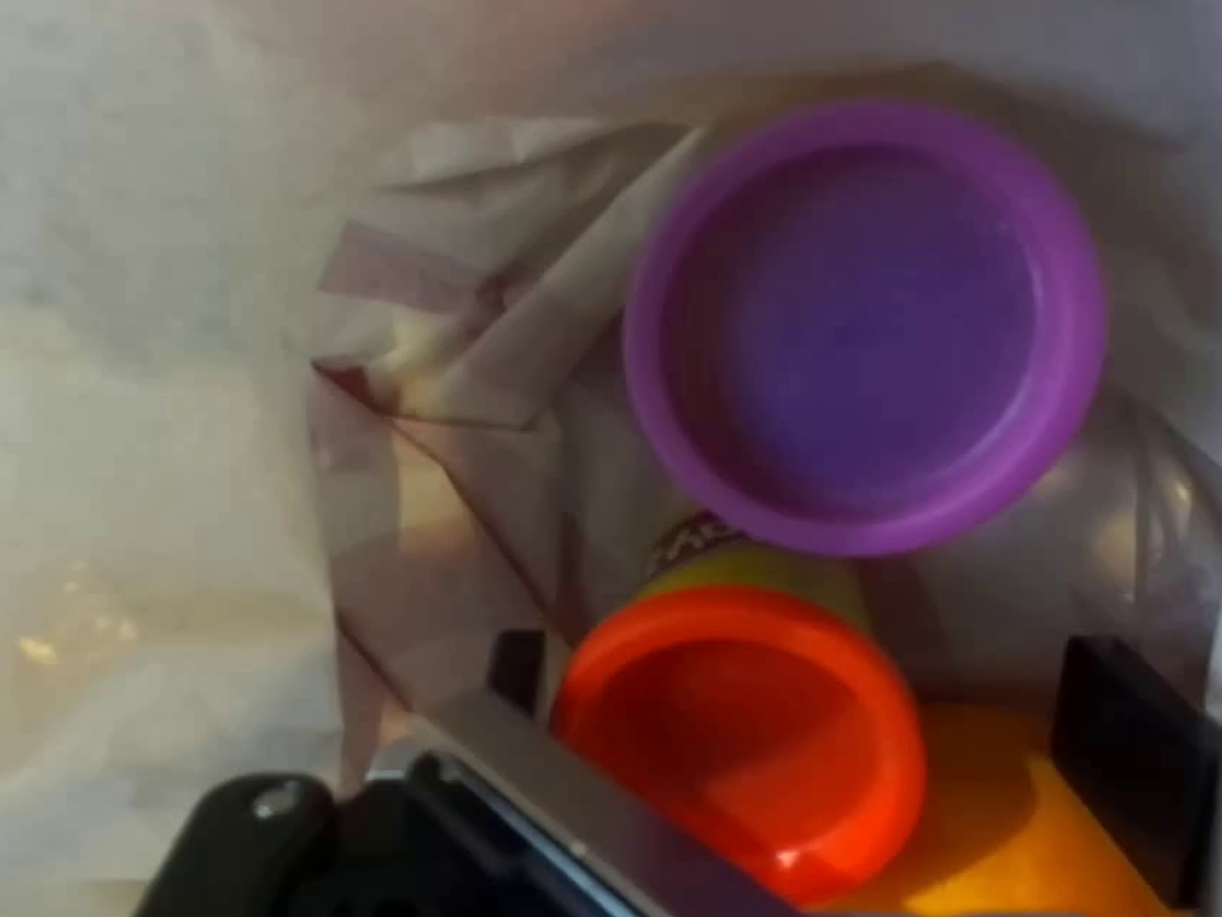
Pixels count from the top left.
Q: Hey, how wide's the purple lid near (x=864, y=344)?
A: 4.8 centimetres
